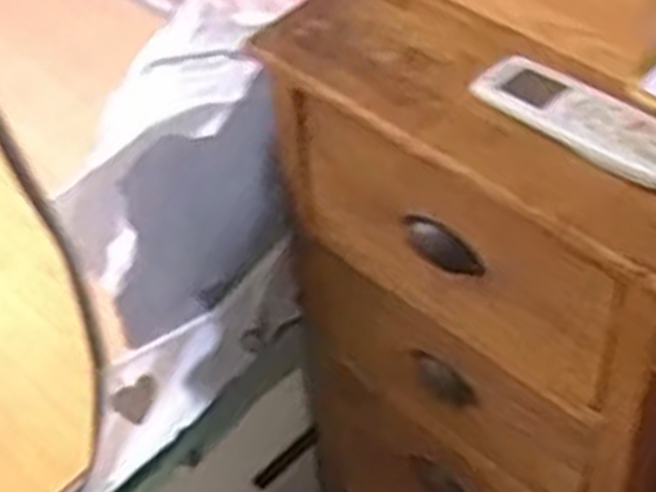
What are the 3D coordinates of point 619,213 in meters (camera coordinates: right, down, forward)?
(0.190, -0.021, 0.715)

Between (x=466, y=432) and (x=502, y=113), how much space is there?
0.363 m

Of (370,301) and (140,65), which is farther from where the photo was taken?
(140,65)

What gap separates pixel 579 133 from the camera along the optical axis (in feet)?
2.412

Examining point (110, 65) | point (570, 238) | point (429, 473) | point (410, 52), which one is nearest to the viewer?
point (570, 238)

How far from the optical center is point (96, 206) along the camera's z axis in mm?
1166

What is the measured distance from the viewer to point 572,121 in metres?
0.746

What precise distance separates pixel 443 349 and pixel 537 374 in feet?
0.365

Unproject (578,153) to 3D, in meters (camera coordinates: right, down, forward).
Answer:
(0.171, -0.063, 0.748)

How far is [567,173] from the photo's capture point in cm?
74.1

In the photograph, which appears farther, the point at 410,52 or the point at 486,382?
the point at 486,382

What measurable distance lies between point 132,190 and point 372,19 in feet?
0.896

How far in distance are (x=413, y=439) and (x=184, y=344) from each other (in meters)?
0.268

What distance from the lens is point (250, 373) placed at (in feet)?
3.614

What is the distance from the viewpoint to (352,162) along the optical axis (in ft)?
2.910

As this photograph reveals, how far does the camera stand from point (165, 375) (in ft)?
3.283

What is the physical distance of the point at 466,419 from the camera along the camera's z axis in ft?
3.306

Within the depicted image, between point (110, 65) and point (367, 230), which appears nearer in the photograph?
point (367, 230)

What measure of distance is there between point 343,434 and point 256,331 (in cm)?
26.4

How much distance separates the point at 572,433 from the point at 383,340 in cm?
21.0

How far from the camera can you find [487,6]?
0.849 metres

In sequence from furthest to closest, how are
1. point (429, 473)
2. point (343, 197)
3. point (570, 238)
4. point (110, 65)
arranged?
point (110, 65) → point (429, 473) → point (343, 197) → point (570, 238)

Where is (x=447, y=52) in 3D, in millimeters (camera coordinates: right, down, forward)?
(94, -151, 851)
